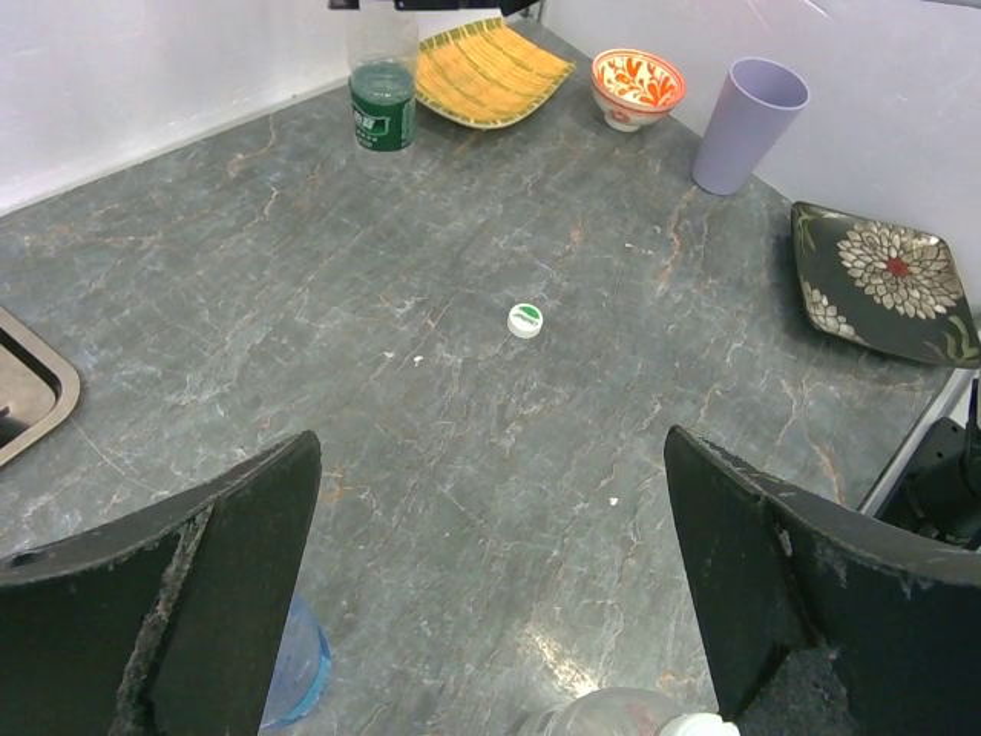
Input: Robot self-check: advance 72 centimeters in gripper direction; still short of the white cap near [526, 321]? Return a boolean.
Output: false
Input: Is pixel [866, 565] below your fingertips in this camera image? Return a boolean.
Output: true
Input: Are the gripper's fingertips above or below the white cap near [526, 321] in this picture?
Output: below
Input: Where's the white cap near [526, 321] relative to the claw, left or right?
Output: right
